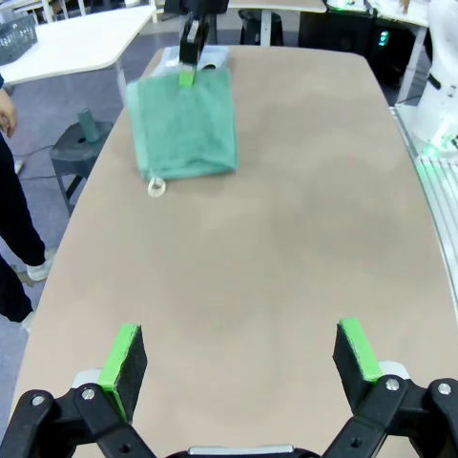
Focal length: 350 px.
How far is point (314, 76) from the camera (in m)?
0.777
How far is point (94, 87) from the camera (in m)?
2.454
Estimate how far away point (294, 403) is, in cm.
36.5
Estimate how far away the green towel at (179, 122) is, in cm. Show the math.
Physical span ≈ 17.1 cm
Edges: (131, 128), (235, 116)
Span in the image = √((235 - 131)² + (128 - 116)²) = 105 px
Distance from the camera = focal length × physical span / span in the image = 350 × 17.1 / 105 = 57.0 cm
